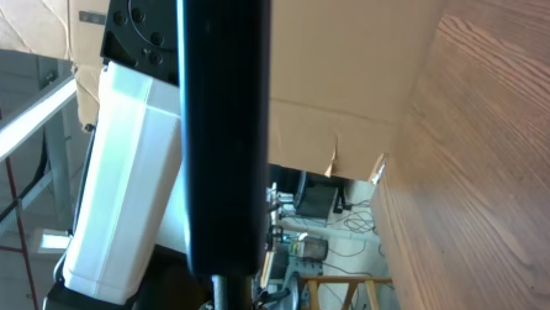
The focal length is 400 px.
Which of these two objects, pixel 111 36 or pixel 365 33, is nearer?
pixel 111 36

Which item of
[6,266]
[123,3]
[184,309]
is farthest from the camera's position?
[6,266]

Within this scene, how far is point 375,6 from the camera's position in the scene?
732mm

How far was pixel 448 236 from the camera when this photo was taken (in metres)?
0.556

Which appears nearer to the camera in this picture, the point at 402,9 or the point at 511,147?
the point at 511,147

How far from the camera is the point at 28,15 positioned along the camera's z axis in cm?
72.4

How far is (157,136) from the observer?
0.752 ft

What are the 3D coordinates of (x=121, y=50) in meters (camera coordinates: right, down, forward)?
(-0.081, -0.055, 0.209)

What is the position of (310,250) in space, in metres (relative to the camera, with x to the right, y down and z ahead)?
(0.309, 0.854, 3.584)

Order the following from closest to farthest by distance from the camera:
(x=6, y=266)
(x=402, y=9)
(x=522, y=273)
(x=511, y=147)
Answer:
(x=522, y=273)
(x=511, y=147)
(x=402, y=9)
(x=6, y=266)

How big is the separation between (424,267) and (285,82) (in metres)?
0.416

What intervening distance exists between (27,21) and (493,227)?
32.60 inches

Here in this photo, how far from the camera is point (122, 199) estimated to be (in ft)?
0.816

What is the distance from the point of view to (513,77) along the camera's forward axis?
0.498 m

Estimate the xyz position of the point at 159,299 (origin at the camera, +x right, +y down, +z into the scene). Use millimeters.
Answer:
(-95, 118, 315)

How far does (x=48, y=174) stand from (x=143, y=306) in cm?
417.6

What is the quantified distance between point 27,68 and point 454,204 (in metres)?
3.900

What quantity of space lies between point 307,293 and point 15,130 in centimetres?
220.7

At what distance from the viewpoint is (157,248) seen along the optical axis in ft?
1.151

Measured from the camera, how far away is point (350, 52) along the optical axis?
30.17 inches

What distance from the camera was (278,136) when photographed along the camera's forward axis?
84.7 centimetres

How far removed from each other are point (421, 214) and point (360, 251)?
2.978 metres

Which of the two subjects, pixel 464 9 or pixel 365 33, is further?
pixel 365 33
